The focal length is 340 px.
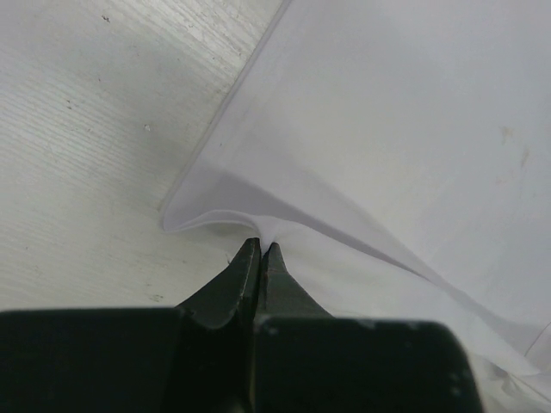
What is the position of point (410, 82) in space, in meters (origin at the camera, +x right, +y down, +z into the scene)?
(0.092, -0.086, 0.227)

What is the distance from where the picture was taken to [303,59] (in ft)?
0.66

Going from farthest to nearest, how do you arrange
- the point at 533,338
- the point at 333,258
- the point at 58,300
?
the point at 533,338 → the point at 333,258 → the point at 58,300

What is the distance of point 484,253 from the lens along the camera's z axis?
12.82 inches

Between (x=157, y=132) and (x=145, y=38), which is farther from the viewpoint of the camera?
(x=157, y=132)

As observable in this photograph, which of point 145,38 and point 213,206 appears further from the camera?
point 213,206

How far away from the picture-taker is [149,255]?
223mm

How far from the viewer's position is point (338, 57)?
0.21m

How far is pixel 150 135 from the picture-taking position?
0.19 m

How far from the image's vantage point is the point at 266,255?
12.2 centimetres

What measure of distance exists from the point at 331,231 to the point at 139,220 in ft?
0.45

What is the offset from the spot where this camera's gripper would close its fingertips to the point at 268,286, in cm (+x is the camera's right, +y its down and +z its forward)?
(0.3, 0.4, -5.8)

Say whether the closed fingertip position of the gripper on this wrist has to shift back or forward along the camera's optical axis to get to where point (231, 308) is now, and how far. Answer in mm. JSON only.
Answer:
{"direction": "back", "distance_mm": 72}

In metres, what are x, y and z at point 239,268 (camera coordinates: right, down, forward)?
(-0.011, 0.018, 0.106)

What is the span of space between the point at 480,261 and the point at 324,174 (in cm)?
20.6

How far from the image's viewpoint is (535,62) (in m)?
0.25

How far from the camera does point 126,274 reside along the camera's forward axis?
0.22 meters

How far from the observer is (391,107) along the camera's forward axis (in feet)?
0.76

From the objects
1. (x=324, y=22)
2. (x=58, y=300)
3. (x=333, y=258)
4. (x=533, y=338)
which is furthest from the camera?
(x=533, y=338)

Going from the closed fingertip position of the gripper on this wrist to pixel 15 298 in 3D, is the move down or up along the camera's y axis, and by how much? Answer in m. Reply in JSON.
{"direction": "down", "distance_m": 0.038}

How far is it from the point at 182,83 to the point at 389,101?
0.445ft

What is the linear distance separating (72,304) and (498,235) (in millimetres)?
364

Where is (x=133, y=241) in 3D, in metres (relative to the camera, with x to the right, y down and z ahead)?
(-0.090, 0.020, 0.216)

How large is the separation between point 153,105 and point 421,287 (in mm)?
276

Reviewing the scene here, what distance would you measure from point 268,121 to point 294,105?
0.77 inches

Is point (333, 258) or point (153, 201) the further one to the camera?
point (333, 258)

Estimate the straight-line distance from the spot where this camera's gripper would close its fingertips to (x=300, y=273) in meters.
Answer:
0.12
